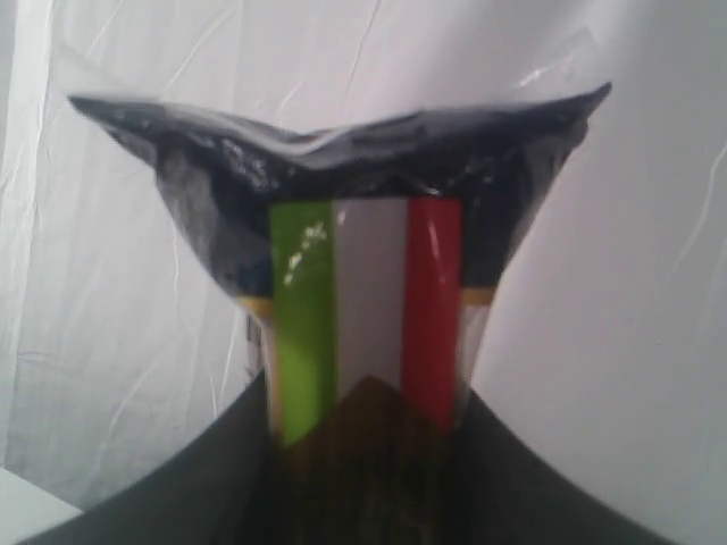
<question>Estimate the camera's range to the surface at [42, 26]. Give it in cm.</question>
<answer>Approx. 72.3 centimeters.</answer>
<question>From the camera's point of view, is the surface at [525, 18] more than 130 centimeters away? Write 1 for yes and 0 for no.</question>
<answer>0</answer>
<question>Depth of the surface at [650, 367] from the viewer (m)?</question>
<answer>Approx. 0.494 meters.</answer>
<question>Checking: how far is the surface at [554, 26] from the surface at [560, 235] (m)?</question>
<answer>Approx. 0.186 meters.</answer>
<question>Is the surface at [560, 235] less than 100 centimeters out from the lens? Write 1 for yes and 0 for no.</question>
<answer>1</answer>
